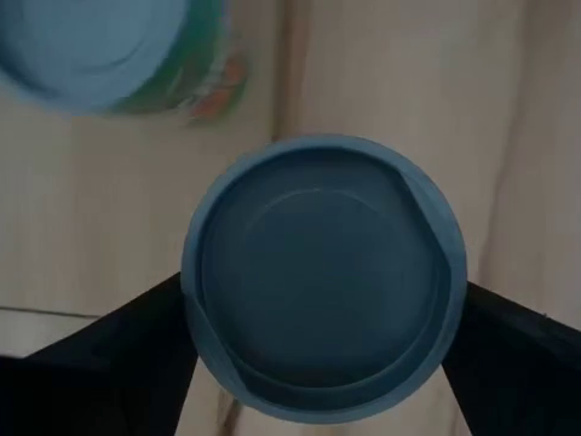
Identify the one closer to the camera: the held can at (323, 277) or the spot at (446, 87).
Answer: the held can at (323, 277)
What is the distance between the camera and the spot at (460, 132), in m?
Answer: roughly 0.209 metres
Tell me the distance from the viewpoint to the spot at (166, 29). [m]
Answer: roughly 0.105 metres
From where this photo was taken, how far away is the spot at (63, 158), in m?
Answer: roughly 0.220 metres
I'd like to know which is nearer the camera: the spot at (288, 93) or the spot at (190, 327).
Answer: the spot at (190, 327)
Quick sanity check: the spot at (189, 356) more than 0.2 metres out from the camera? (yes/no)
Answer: no
